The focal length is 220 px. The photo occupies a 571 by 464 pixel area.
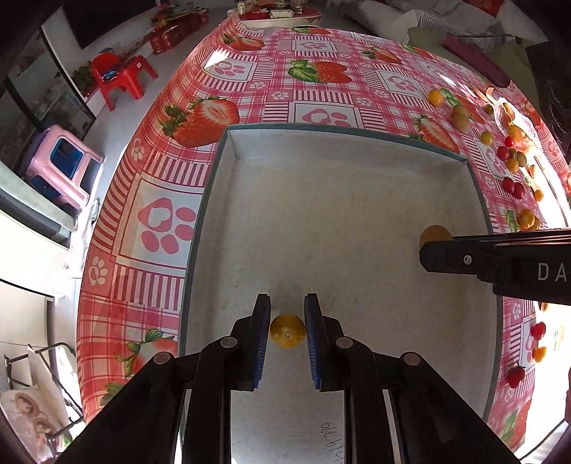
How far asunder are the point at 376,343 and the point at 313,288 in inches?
2.22

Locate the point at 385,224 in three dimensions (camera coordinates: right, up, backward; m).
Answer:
(0.073, 0.014, -0.152)

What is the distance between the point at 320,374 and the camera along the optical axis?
67 millimetres

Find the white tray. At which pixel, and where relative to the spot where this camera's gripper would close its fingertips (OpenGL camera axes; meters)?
(228, 150), offset (-0.045, 0.106, -0.023)

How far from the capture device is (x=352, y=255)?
144 millimetres

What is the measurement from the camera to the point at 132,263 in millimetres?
126

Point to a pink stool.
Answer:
[64,168]

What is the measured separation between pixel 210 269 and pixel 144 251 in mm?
55

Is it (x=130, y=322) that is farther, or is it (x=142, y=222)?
(x=142, y=222)

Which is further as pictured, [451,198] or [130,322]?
[451,198]

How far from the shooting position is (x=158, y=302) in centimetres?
13.1

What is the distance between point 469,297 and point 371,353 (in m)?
0.132

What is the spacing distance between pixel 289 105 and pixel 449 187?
18.3 centimetres

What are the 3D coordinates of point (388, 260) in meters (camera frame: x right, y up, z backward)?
(0.070, -0.011, -0.143)

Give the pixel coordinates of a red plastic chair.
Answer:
[121, 75]

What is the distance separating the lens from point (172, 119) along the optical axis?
0.164 m

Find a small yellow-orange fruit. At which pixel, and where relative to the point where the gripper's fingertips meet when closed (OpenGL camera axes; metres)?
(287,331), offset (0.000, -0.012, 0.019)

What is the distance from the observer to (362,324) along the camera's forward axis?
0.423ft

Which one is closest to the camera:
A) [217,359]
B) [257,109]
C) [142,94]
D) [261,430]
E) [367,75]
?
[217,359]

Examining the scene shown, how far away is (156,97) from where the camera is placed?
129 millimetres

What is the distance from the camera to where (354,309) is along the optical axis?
13.2cm
